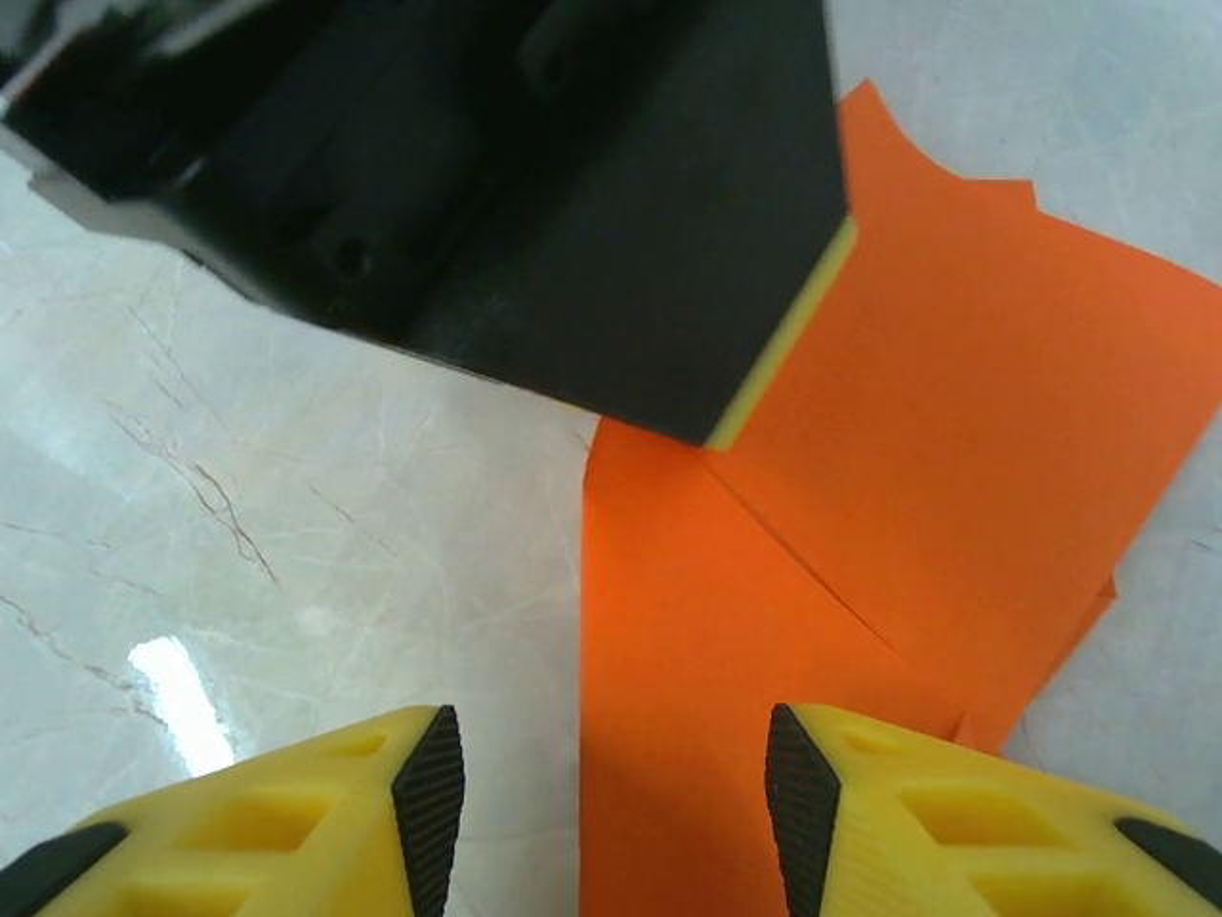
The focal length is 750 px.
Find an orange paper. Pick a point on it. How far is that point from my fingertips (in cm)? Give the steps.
Where the fingertips would meet: pixel (614, 744), depth: about 9.3 cm
Orange paper: pixel (999, 386), depth: about 14.4 cm
Ahead = object depth - fingertip depth = 14.4 - 9.3 = 5.1 cm
Right of the fingertips: about 7.5 cm
Down from the fingertips: about -4.9 cm
Distance = sqrt(ahead^2 + right^2 + down^2) = sqrt(5.1^2 + 7.5^2 + (-4.9)^2) = 10.3 cm
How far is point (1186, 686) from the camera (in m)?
0.12
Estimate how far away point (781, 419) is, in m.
0.14
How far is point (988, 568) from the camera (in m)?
0.13
